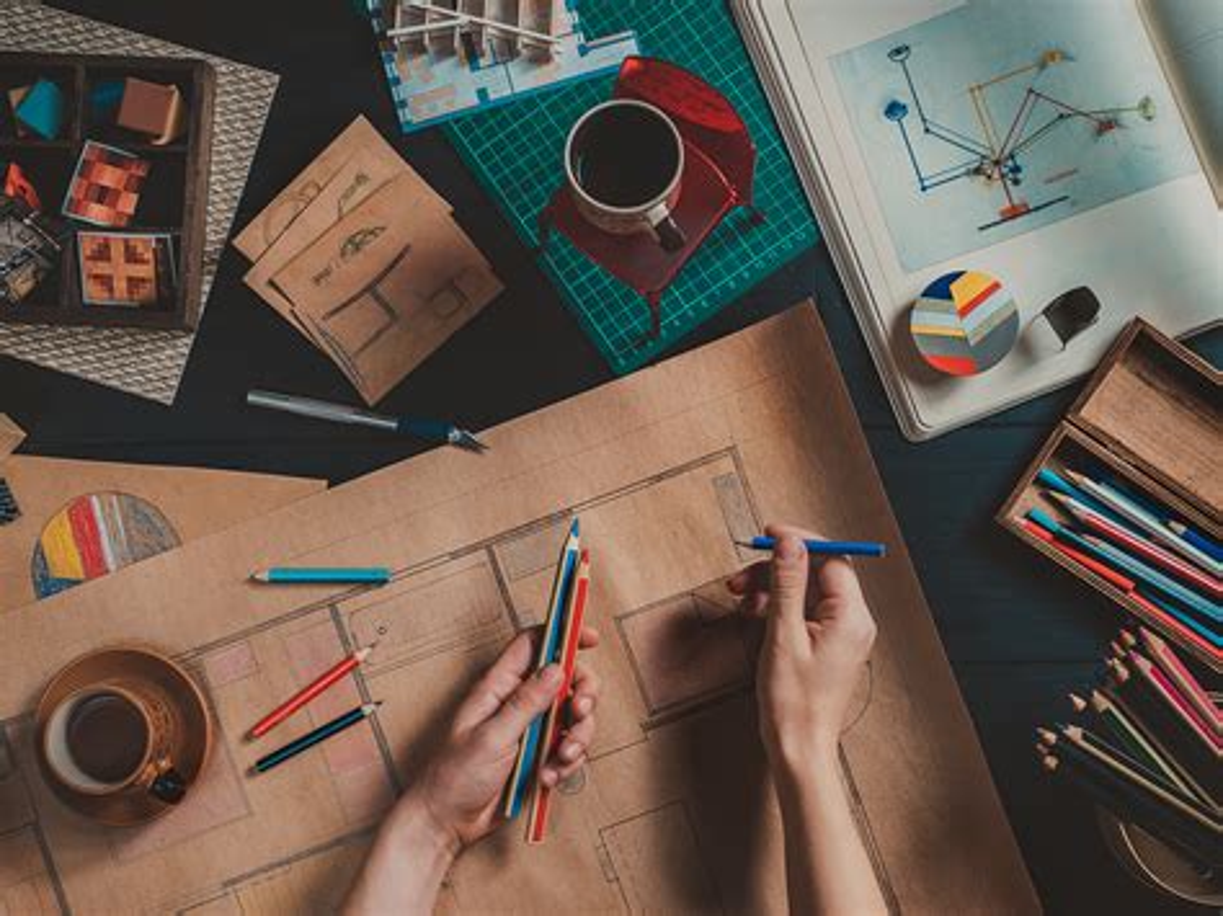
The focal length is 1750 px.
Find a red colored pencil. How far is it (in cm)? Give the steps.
Location: (561, 697)
Edge pixels: (532, 842), (586, 553)
Span in pixels = √((586 − 532)² + (842 − 553)²) = 294 px
True span ≈ 16.6 cm
Distance = focal length × true span ÷ span in pixels = 1750 × 16.6 ÷ 294 = 98.8 cm
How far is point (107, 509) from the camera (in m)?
1.037
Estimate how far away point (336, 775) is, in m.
1.020
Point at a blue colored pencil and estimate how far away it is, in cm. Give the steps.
Location: (540, 664)
Edge pixels: (512, 819), (576, 519)
Span in pixels = √((576 − 512)² + (819 − 519)²) = 307 px
True span ≈ 17.3 cm
Distance = focal length × true span ÷ span in pixels = 1750 × 17.3 ÷ 307 = 98.6 cm
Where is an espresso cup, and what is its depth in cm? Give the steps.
Location: (628, 169)
Edge pixels: (602, 104), (664, 248)
Span in pixels = √((664 − 602)² + (248 − 104)²) = 157 px
True span ≈ 8.7 cm
Distance = focal length × true span ÷ span in pixels = 1750 × 8.7 ÷ 157 = 97.0 cm
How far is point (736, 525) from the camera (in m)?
1.018
